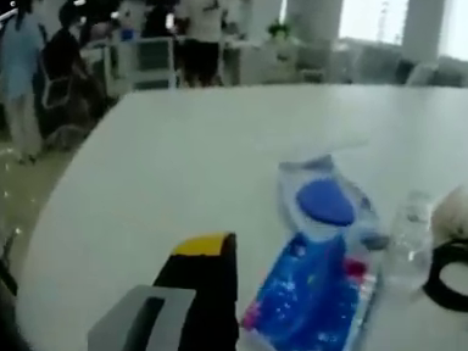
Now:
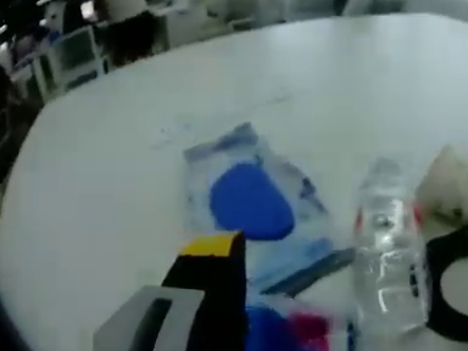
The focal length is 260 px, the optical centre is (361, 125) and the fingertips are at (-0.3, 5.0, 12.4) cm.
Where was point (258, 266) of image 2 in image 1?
[328, 238]
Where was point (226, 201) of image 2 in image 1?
[309, 200]
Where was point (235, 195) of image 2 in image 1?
[317, 197]
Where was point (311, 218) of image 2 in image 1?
[366, 219]
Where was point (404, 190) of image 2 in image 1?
[428, 208]
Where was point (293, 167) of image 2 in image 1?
[356, 188]
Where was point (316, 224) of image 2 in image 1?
[368, 223]
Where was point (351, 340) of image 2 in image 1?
[377, 287]
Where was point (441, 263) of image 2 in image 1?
[443, 259]
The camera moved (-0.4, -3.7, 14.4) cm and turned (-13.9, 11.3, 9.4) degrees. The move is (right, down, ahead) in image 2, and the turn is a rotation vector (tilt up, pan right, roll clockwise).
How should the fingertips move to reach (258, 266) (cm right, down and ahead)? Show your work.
Same point in image 1: (328, 238)
Lens distortion: too large to triangulate
Estimated depth ≈ 17.5 cm
Right of the camera ≈ -8.3 cm
Down from the camera ≈ 11.3 cm
From the fingertips = (right, down, depth) - fingertips = (-8.3, 11.3, 17.5) - (-0.3, 5.0, 12.4) = (-8.0, 6.3, 5.1) cm
Is that point where the fingertips would close? no
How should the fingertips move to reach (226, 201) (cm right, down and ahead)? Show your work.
Same point in image 1: (309, 200)
Lens distortion: too large to triangulate
Estimated depth ≈ 22.3 cm
Right of the camera ≈ -13.4 cm
Down from the camera ≈ 7.5 cm
From the fingertips = (right, down, depth) - fingertips = (-13.4, 7.5, 22.3) - (-0.3, 5.0, 12.4) = (-13.1, 2.5, 9.9) cm
Is that point where the fingertips would close? no
